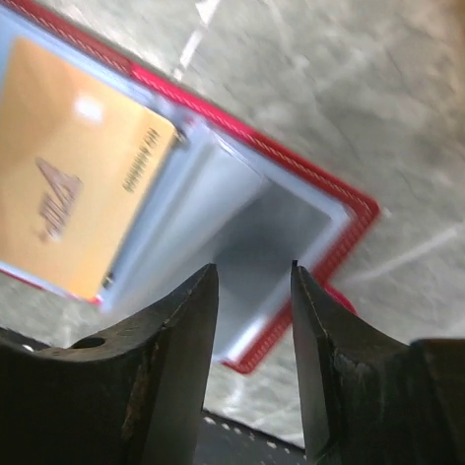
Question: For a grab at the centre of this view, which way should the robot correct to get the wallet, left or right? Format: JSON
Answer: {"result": "left"}

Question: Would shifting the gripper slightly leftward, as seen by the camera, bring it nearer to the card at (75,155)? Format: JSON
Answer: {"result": "yes"}

